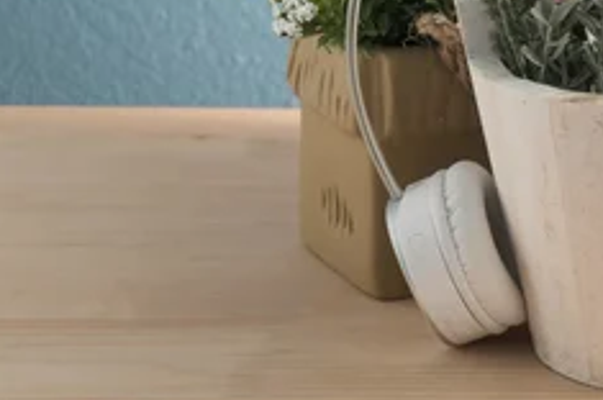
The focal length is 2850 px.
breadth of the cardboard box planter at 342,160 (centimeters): 9.4
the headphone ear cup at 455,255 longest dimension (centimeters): 6.4
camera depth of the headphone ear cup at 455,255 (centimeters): 107.2
